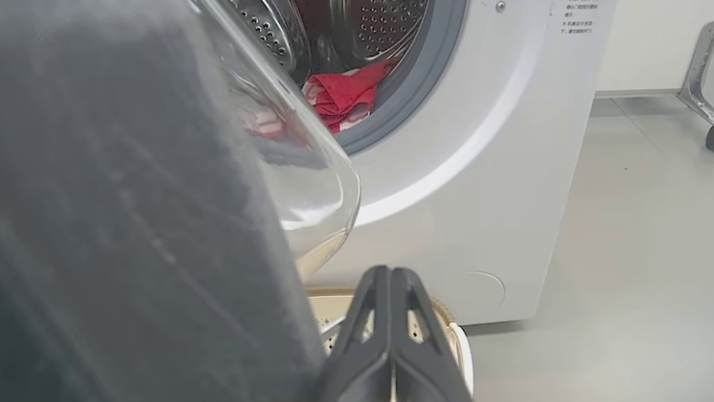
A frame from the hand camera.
(1) how far is it pixel [540, 337] to pixel [668, 155]
Answer in millimeters.
Solution: Roughly 605 mm
(2) Q: distance between pixel [639, 82] and pixel [559, 240], in millimeters?
Solution: Roughly 531 mm
(3) Figure out whether pixel [639, 82] or pixel [540, 337] is nearer the camera.
Solution: Pixel [540, 337]
(4) Pixel [559, 240] is further than pixel [464, 137] by how much, in millimeters?
Solution: Roughly 333 mm
(5) I want to know how far pixel [702, 237] is from pixel [464, 137]. Answer in millimeters.
Solution: Roughly 601 mm
(6) Is pixel [668, 155] more than 400 mm from where the picture was taken?
Solution: Yes
(7) Estimate the distance between the camera and pixel [702, 237]. Answer in millimeters.
Solution: Roughly 770 mm
(8) Judge whether pixel [449, 126] lies more than 700 mm away from the camera.
Solution: No
